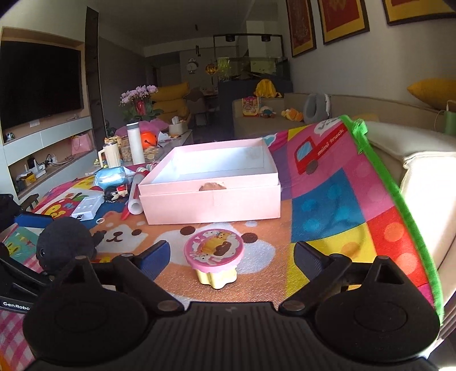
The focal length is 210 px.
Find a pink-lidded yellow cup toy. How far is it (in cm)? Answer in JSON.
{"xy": [214, 258], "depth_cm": 17.8}
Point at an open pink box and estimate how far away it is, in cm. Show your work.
Location: (211, 182)
Endpoints: (138, 187), (278, 177)
Size in pixels = √((278 - 138)² + (187 - 177)²) = 140 px
True size ≈ 19.2 cm
Distance from the camera = focal length · true size / size in pixels = 210 · 19.2 / 140 = 28.8 cm
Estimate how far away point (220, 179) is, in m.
0.273
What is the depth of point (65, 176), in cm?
196.7
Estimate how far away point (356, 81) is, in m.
1.249
